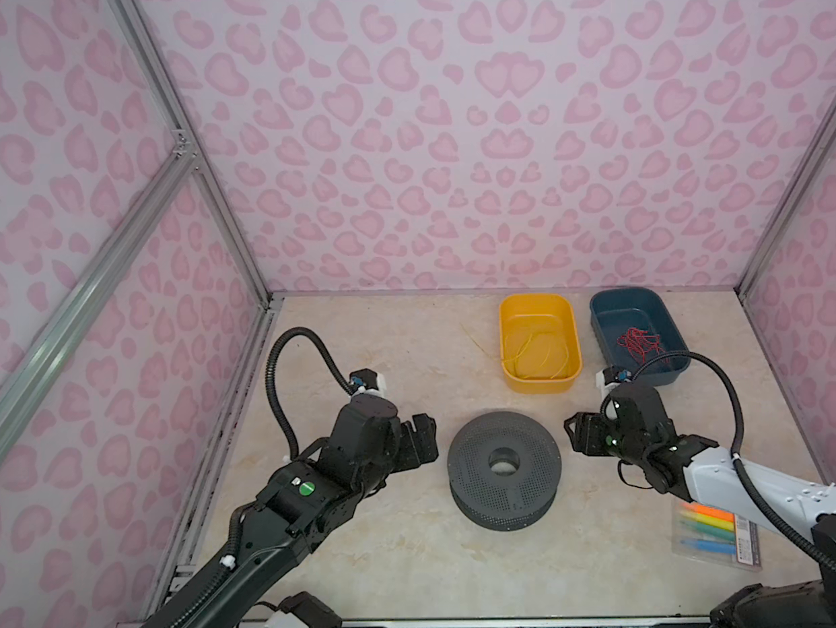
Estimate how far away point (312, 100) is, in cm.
91.4
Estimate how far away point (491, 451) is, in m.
0.890
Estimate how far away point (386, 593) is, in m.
0.810
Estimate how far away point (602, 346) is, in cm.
113.1
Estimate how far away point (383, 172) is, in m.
1.025
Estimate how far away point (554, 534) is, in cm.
86.5
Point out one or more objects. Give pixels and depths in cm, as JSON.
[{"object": "dark grey cable spool", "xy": [489, 500], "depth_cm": 83.4}, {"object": "yellow thin cable", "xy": [528, 374], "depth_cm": 101.0}, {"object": "yellow plastic tray", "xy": [540, 344], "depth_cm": 108.6}, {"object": "red thin cable", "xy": [642, 344], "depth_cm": 110.0}, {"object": "teal plastic tray", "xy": [633, 329], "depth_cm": 109.1}]
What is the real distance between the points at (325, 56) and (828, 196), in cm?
97.3
